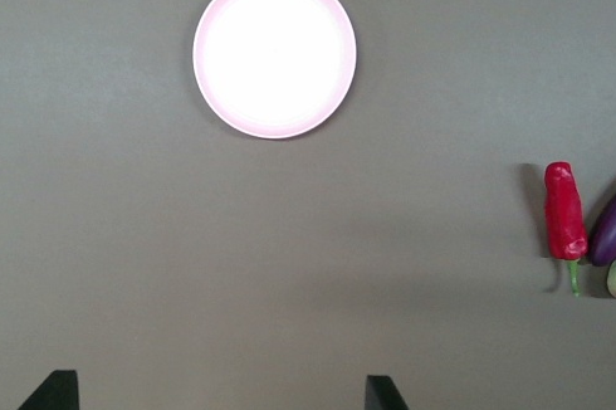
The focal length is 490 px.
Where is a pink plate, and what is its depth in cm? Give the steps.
Position in the image: (275, 38)
Edge pixels: (194, 54), (355, 54)
Size in the image = 355 − 194 = 161 px
Real size ≈ 19.8 cm
Depth = focal length × real size ÷ size in the image = 490 × 19.8 ÷ 161 = 60.3 cm
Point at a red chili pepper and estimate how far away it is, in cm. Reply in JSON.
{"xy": [563, 204], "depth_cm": 59.7}
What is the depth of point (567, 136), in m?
0.626
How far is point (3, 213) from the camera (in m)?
0.657
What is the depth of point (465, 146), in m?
0.631
